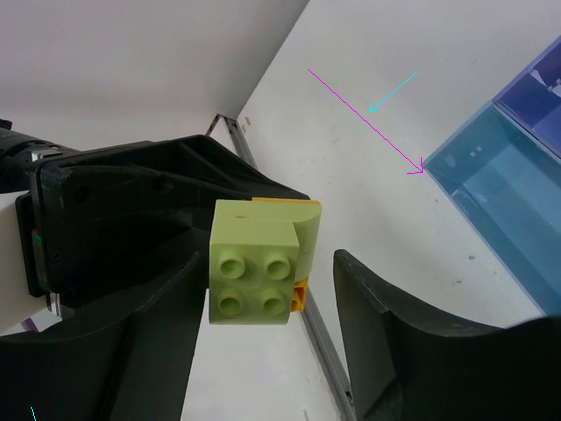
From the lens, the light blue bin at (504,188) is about 12.6 inches away.
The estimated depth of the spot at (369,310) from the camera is 3.4 inches.
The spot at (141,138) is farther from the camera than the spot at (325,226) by 12.1 inches.
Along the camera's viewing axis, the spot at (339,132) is 19.9 inches out.
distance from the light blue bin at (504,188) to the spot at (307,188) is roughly 10.9 inches
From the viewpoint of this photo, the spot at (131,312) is 3.3 inches away.
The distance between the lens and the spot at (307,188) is 21.3 inches.
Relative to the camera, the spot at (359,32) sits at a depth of 20.0 inches.
